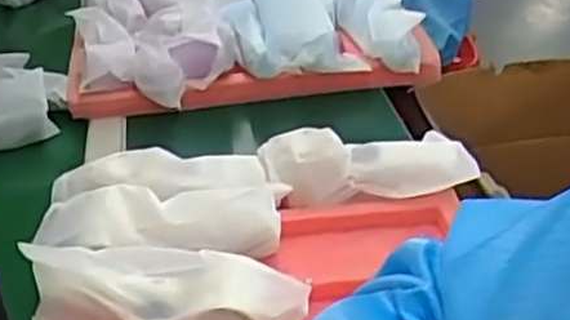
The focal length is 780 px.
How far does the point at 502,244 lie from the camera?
0.382 meters

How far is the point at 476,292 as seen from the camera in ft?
1.211

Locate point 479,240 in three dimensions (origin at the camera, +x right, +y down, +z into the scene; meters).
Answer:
(0.096, 0.040, 0.397)

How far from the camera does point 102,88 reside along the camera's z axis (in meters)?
0.853

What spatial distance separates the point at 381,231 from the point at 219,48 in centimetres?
31.0

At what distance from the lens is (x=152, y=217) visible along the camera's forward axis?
58.8 centimetres

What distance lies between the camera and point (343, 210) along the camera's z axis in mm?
664

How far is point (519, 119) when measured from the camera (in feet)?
5.260

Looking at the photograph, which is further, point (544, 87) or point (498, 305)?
point (544, 87)

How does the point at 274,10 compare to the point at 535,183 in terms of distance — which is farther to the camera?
the point at 535,183

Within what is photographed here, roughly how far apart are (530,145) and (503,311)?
1.372 m

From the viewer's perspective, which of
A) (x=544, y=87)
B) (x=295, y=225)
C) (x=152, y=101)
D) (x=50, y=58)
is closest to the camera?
(x=295, y=225)

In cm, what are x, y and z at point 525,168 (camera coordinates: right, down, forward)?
(50.2, 1.7, 167.8)

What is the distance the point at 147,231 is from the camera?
1.912 feet

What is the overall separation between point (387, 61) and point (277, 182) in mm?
295

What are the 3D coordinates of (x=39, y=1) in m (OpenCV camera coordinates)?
(-0.407, -0.261, 1.267)

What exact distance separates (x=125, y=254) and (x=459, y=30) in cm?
115.7

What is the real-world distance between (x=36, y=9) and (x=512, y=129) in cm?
95.9

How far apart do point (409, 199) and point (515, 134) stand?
104.2 cm

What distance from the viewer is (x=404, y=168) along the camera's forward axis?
2.196 feet

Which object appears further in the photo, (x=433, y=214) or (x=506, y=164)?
(x=506, y=164)

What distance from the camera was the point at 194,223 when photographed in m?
0.585

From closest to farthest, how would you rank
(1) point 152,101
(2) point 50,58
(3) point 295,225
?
(3) point 295,225
(1) point 152,101
(2) point 50,58
